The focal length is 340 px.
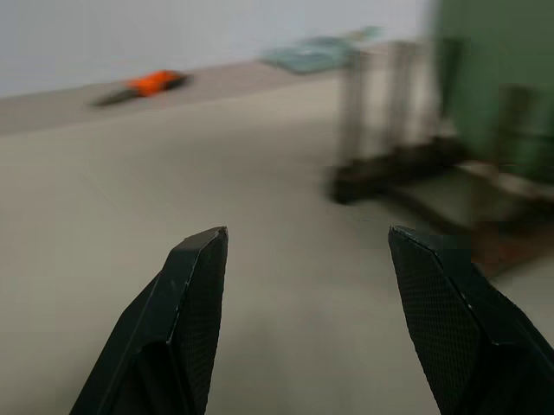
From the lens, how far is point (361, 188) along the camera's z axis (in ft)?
0.75

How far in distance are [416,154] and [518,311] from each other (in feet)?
0.67

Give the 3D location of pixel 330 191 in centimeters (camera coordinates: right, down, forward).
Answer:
(3.7, -1.2, 23.7)

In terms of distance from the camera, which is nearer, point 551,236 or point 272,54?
point 551,236

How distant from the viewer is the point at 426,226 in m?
0.20

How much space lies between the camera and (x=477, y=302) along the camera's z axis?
6.4cm

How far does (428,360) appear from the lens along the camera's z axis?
78 millimetres

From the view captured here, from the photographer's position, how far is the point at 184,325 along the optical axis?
2.54 inches

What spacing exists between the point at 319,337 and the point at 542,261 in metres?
0.14

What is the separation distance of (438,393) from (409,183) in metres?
0.19

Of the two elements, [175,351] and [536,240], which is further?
[536,240]

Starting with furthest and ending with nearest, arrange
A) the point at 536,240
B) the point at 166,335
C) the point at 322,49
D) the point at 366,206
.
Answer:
1. the point at 322,49
2. the point at 366,206
3. the point at 536,240
4. the point at 166,335

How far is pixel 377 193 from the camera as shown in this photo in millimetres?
237

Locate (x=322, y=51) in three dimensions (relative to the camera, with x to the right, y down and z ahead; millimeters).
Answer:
(76, -261, 562)

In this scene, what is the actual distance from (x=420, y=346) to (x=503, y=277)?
114 mm

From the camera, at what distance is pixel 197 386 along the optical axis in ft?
0.23

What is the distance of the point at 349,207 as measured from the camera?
226 millimetres
